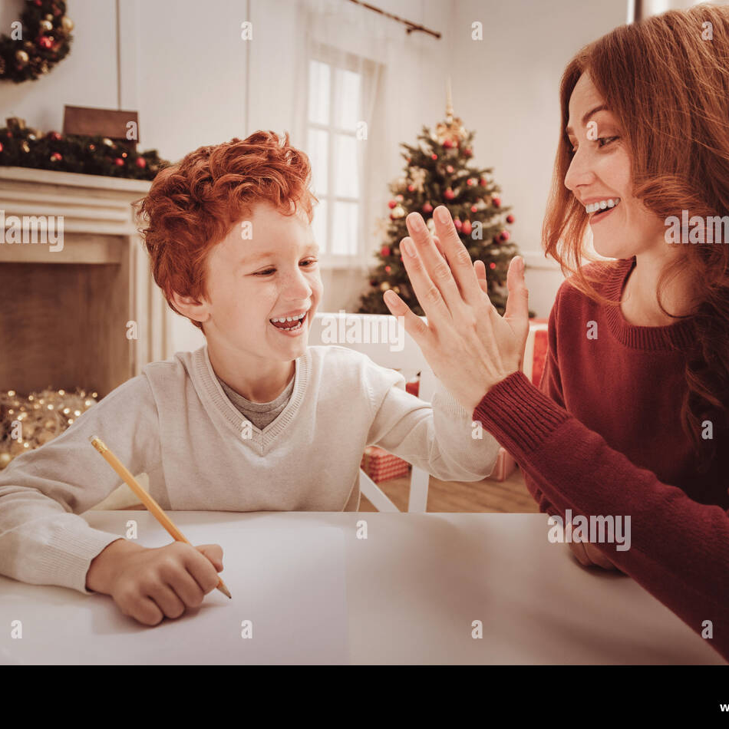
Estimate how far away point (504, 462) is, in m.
3.662
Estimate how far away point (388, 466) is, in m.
3.611
